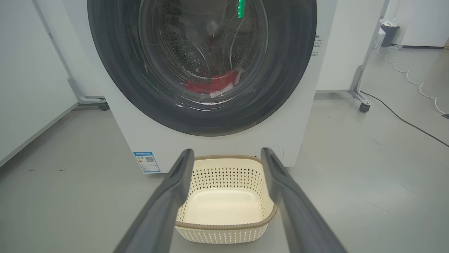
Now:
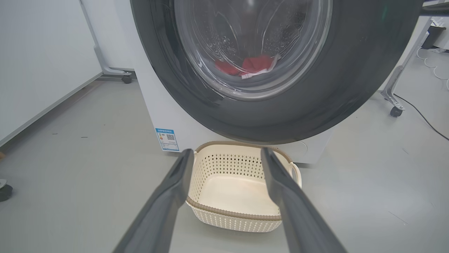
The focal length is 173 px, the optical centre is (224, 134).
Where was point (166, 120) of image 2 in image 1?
[144, 143]
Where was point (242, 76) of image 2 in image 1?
[211, 94]
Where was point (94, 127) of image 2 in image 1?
[72, 158]
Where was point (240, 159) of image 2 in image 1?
[220, 171]
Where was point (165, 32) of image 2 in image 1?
[132, 59]
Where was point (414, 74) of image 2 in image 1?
[377, 72]
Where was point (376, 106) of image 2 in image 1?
[346, 106]
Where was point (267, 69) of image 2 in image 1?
[233, 83]
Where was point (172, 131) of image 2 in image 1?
[150, 153]
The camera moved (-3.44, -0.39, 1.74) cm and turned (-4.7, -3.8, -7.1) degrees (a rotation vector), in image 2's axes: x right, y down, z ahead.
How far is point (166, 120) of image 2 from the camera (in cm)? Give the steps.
In image 1: (144, 143)
Lens distortion: small
With the camera's turn undone = (144, 143) rotated by (4.7, 3.8, 7.1) degrees = (158, 120)
Disparity in x = 158 - 166 = -8 px, too small to triangulate
Depth ~ 55.1 cm
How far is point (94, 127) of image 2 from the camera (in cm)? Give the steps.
In image 1: (72, 158)
Lens distortion: too large to triangulate
Depth ~ 78.4 cm
